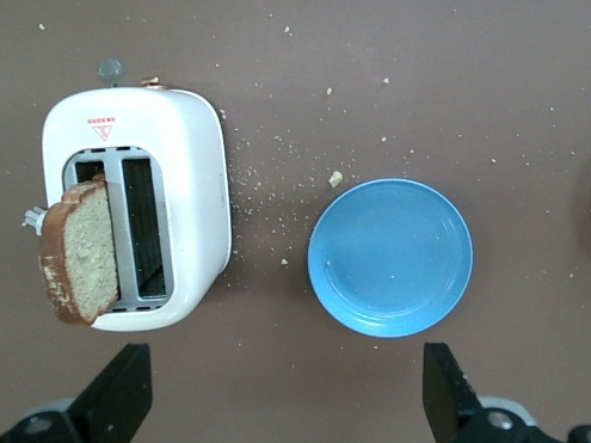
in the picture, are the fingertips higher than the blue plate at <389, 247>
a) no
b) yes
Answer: a
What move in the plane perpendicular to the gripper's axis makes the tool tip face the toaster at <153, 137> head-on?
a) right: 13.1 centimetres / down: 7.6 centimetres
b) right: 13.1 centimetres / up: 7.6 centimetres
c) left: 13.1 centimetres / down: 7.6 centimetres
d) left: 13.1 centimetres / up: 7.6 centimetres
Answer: d
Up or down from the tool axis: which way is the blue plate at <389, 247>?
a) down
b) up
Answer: a
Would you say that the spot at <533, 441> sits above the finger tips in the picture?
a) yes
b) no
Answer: b
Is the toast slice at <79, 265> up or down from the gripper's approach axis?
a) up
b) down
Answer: b
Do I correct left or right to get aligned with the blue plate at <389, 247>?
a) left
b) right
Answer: b
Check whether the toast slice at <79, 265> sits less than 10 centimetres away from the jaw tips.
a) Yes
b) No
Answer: b
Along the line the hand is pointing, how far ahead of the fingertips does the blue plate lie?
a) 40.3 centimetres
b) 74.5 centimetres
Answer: a
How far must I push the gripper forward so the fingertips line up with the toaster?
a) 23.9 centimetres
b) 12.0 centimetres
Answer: a
